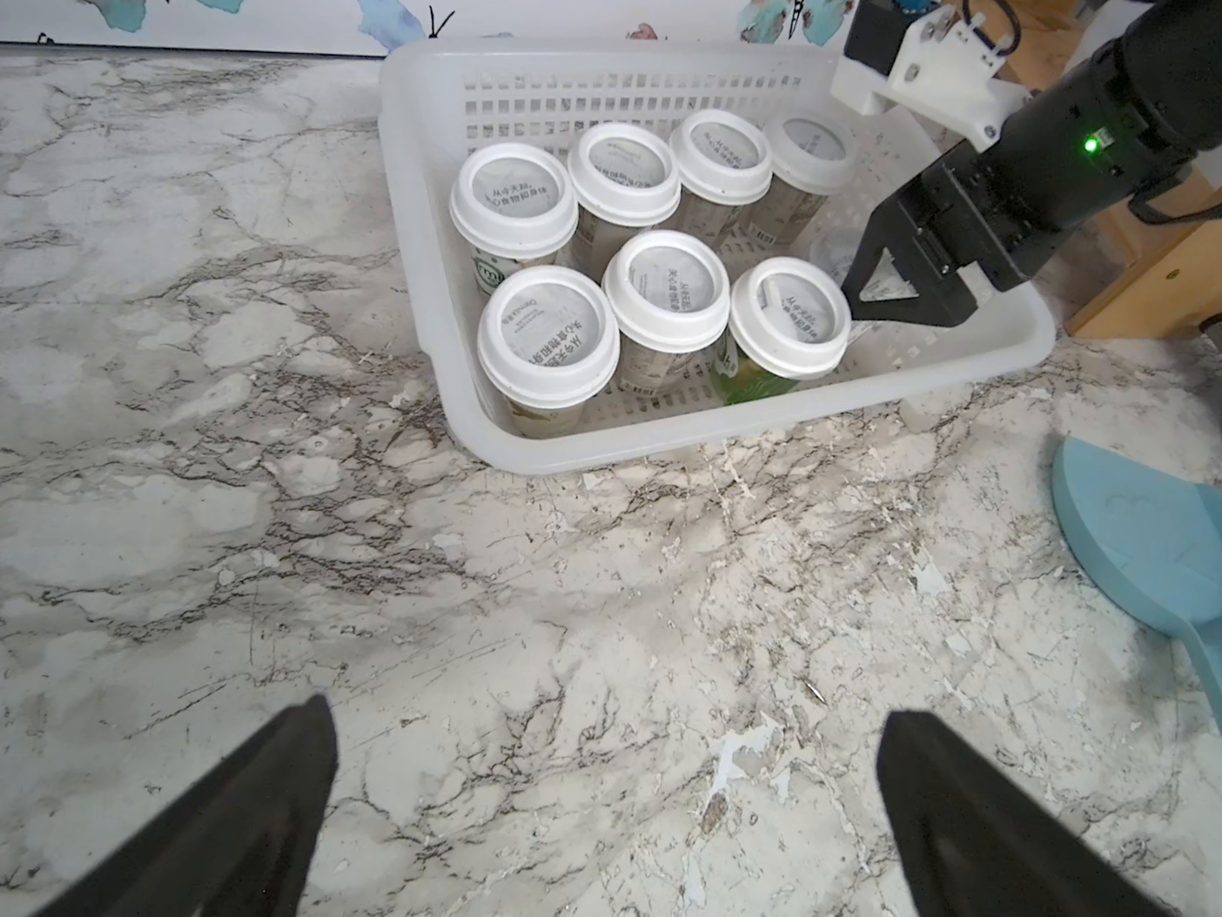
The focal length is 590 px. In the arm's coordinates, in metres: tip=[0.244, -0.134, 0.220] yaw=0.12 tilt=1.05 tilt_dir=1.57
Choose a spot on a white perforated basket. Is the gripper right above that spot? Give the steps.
White perforated basket: at (470, 95)
Spot straight below the gripper: (510, 782)
Error right in the image ≈ -0.057 m
Error up in the image ≈ 0.336 m
Image right, in the arm's axes = (cos(yaw), sin(yaw)) = (cos(0.12), sin(0.12)) = (0.993, 0.120)
Image up, in the arm's axes = (-sin(yaw), cos(yaw)) = (-0.120, 0.993)
Move = error right × image right + error up × image up = -0.057 × (0.993, 0.120) + 0.336 × (-0.120, 0.993) = (-0.097, 0.327) m
New position = tip + move = (0.244, -0.134) + (-0.097, 0.327) = (0.147, 0.193) m
Distance to move = √((-0.097)² + 0.327²) = 0.341 m
Lined up (within 0.02 m)? 0.341 ≥ 0.02, so no
